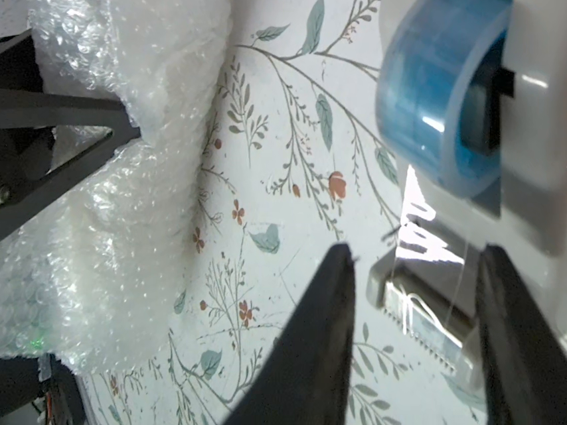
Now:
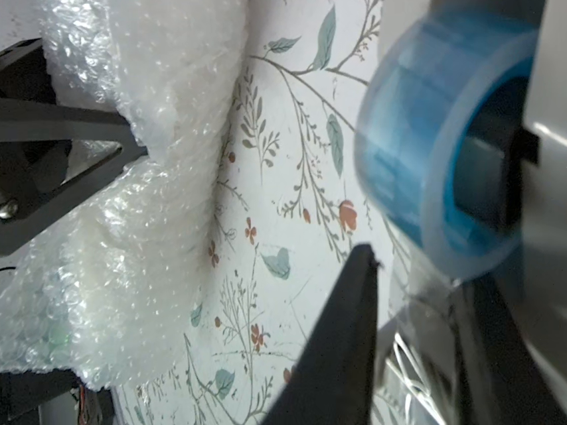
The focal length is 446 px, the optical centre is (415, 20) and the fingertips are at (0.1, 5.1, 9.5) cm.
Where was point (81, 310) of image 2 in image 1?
[71, 294]
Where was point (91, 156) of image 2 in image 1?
[79, 143]
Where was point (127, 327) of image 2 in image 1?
[116, 310]
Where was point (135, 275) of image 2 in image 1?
[124, 257]
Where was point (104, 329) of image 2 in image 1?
[94, 311]
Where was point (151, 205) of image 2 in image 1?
[139, 188]
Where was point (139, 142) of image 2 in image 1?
[133, 123]
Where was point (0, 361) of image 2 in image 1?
out of view
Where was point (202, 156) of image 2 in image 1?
[189, 140]
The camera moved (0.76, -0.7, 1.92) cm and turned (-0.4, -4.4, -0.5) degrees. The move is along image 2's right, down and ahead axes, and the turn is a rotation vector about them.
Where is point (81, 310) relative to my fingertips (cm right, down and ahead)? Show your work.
In image 1: (71, 294)
Lens distortion: small
Without the rotation = (71, 294) rotated by (0.4, 4.4, 0.5) degrees = (122, 273)
Parallax in x = 122 - 81 = 41 px
Pixels from centre = 122 - 415 = -293 px
Depth = (focal length * move right - pixels from centre * move ahead) / parallax = (446 * 0.76 - (-293) * 1.92) / 41 = (338.96 - (-562.56)) / 41 = 901.52 / 41 = 22.0 cm
Right of the camera ≈ -16.5 cm
Down from the camera ≈ 13.4 cm
From the fingertips = (right, down, depth) - fingertips = (-16.5, 13.4, 22.0) - (0.1, 5.1, 9.5) = (-16.6, 8.3, 12.5) cm
Would the fingertips close on that exact spot? no
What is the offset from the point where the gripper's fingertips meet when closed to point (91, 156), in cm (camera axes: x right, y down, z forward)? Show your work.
In image 1: (79, 143)
Lens distortion: small
Without the rotation = (79, 143) rotated by (0.4, 4.4, 0.5) degrees = (129, 131)
Parallax in x = 129 - 91 = 38 px
Pixels from centre = 129 - 415 = -286 px
Depth = (focal length * move right - pixels from centre * move ahead) / parallax = (446 * 0.76 - (-286) * 1.92) / 38 = (338.96 - (-549.12)) / 38 = 888.08 / 38 = 23.4 cm
Right of the camera ≈ -17.0 cm
Down from the camera ≈ 6.7 cm
From the fingertips = (right, down, depth) - fingertips = (-17.0, 6.7, 23.4) - (0.1, 5.1, 9.5) = (-17.1, 1.6, 13.9) cm
Would the fingertips close on that exact spot? no
